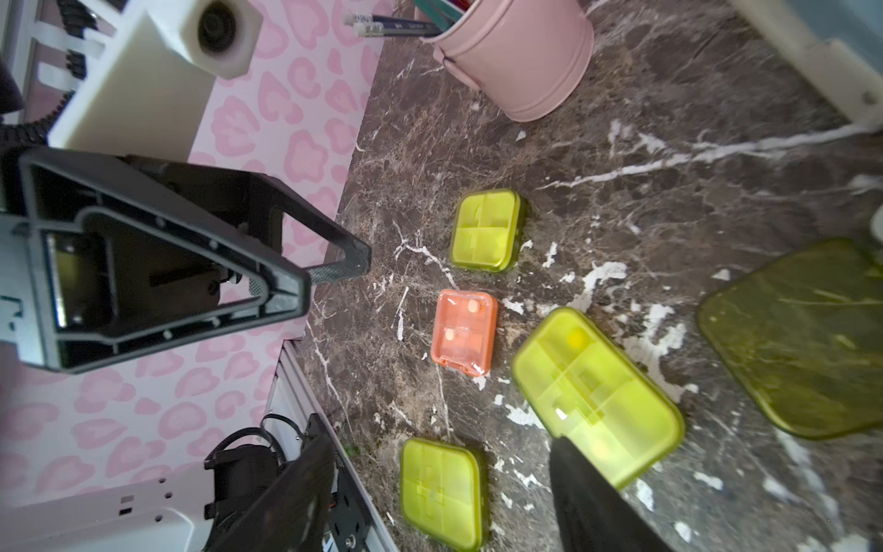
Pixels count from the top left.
* **width (the lime-lidded pillbox near column 596, row 403):** 6.7 centimeters
* **depth to the lime-lidded pillbox near column 596, row 403:** 19.2 centimeters
